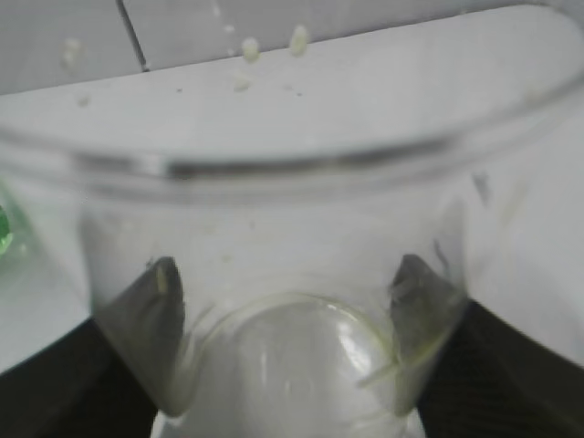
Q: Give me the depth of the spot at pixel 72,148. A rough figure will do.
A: ~22 cm
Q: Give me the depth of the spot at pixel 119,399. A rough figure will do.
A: ~8 cm
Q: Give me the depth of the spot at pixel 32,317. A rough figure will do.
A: ~14 cm
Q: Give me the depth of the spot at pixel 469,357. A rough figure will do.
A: ~8 cm
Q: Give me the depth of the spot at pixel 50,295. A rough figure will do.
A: ~15 cm
